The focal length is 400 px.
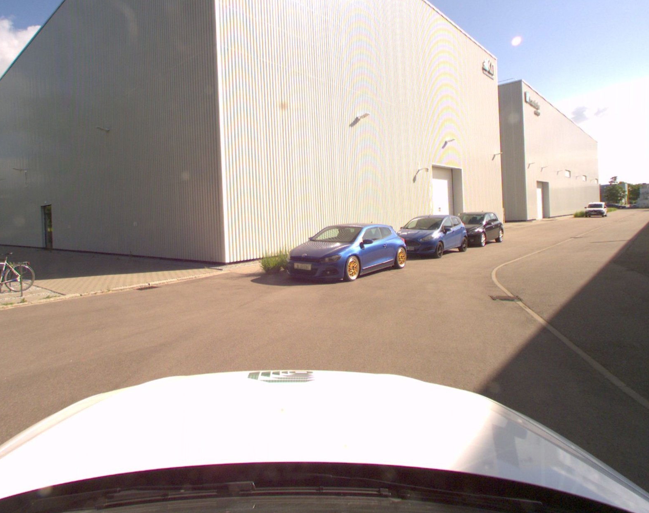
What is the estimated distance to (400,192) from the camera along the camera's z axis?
72.9 ft

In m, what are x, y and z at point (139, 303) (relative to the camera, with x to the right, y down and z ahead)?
(-3.56, 0.90, 7.39)

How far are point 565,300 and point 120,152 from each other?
17.1 metres

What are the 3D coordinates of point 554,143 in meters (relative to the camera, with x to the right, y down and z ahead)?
(28.55, -14.28, 53.62)

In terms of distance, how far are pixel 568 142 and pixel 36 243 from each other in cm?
6701

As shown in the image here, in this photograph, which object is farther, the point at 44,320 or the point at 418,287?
the point at 418,287

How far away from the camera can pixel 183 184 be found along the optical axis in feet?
45.9

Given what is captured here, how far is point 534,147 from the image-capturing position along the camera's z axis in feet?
149

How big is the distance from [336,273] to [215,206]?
550cm

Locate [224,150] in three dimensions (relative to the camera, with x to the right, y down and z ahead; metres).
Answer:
(-3.34, -3.43, 12.65)

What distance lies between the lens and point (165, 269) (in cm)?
1255

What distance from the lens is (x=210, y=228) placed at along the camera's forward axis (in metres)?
13.2

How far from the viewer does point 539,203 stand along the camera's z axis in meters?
46.9

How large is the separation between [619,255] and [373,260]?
7.36 meters

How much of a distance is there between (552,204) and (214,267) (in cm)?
5066

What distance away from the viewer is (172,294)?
8426mm

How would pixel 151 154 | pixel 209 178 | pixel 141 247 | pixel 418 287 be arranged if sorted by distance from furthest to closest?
pixel 141 247
pixel 151 154
pixel 209 178
pixel 418 287

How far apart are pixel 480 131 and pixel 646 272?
25.3 meters

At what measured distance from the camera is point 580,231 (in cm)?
2669

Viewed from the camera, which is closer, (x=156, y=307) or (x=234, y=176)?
(x=156, y=307)

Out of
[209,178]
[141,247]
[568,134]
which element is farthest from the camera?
[568,134]

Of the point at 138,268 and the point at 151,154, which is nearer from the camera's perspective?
the point at 138,268

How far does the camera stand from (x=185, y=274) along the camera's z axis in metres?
11.4
